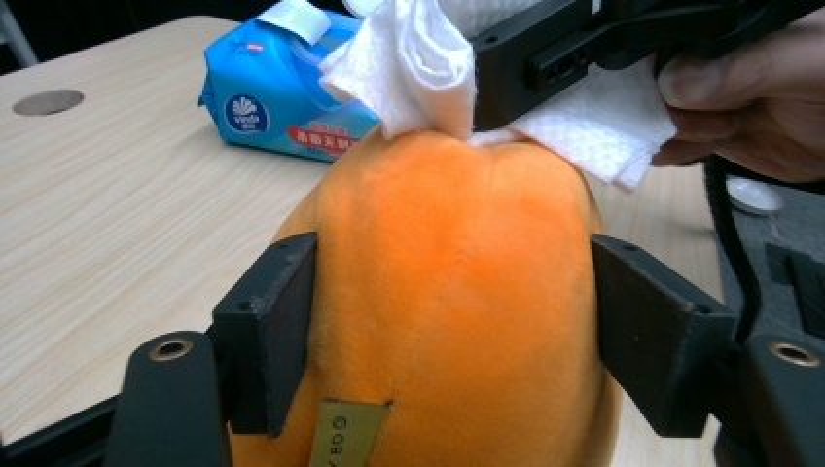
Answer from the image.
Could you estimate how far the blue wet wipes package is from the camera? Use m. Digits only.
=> 0.272
